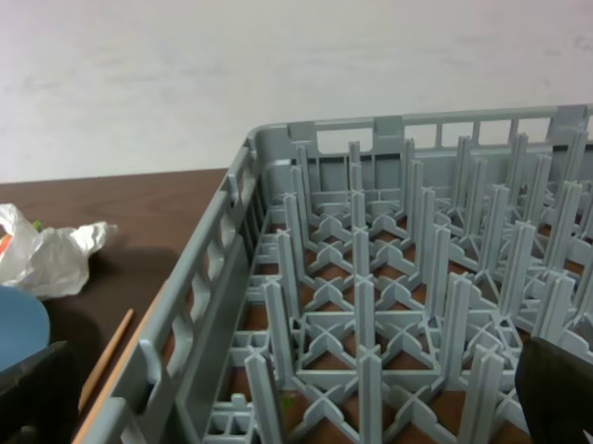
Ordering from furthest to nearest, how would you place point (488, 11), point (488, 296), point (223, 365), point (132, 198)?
point (132, 198), point (488, 11), point (488, 296), point (223, 365)

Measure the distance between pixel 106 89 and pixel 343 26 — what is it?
1.093 feet

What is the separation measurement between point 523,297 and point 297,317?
0.535 feet

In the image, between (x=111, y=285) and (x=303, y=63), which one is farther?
(x=303, y=63)

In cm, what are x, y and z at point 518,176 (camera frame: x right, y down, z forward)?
(23.4, -4.8, 44.1)

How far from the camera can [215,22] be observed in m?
0.535

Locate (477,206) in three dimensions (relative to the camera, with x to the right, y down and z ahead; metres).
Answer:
(0.172, -0.015, 0.398)

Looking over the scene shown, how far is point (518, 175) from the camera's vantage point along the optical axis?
1.447 feet

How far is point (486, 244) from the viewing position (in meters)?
0.345

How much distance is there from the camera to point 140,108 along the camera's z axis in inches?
23.50

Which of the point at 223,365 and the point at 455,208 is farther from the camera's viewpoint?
the point at 455,208

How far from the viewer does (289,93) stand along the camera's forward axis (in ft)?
1.878

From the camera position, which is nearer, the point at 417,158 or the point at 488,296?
the point at 488,296

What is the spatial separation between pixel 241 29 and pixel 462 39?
0.278 meters

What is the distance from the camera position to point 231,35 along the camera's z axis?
541mm

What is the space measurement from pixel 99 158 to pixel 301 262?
427 millimetres

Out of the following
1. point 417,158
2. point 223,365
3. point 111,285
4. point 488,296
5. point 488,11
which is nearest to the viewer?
point 223,365

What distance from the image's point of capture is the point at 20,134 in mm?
629

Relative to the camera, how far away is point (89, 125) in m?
0.614

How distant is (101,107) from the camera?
0.600 metres

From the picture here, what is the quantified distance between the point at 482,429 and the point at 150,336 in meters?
0.172

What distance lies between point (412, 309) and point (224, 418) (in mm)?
286

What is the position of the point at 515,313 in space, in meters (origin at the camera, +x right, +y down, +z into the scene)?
(0.158, 0.066, 0.302)
